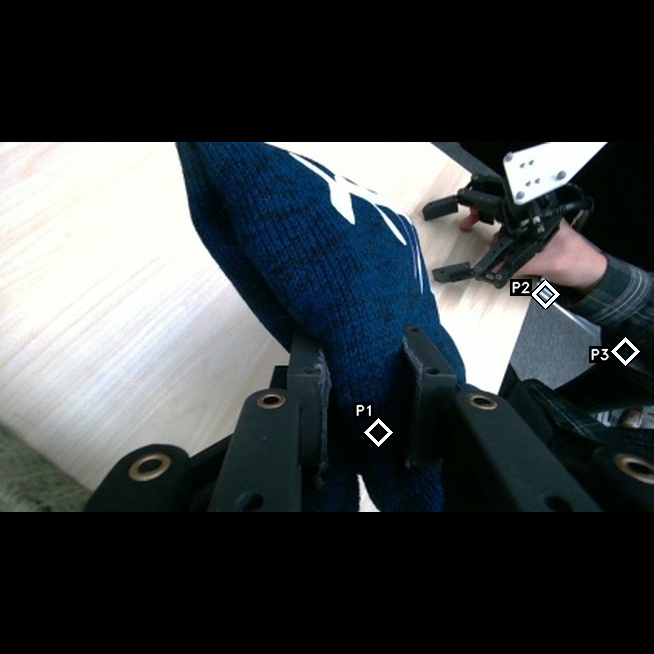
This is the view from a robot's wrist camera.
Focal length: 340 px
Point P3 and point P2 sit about 114 cm from each other.
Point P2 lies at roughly 142 cm from the camera.
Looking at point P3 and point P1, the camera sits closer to point P1.
